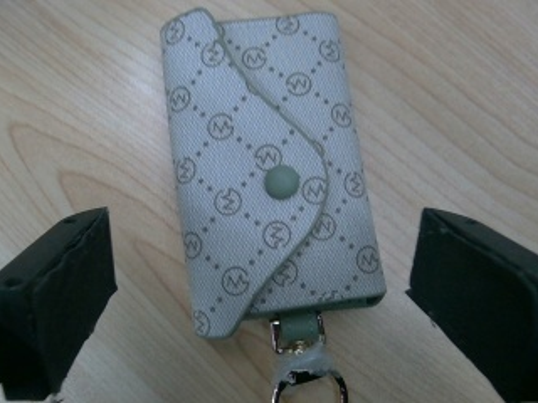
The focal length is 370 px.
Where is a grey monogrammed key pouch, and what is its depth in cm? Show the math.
Position in the image: (279, 234)
Opposite edges: (177, 177), (359, 154)
Span in the image = √((359 - 177)² + (177 - 154)²) = 183 px
Actual span ≈ 5.9 cm
Depth = focal length × actual span / span in the image = 370 × 5.9 / 183 = 11.9 cm
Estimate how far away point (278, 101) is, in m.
0.122
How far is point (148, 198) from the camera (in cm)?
13.9
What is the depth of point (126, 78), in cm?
14.4
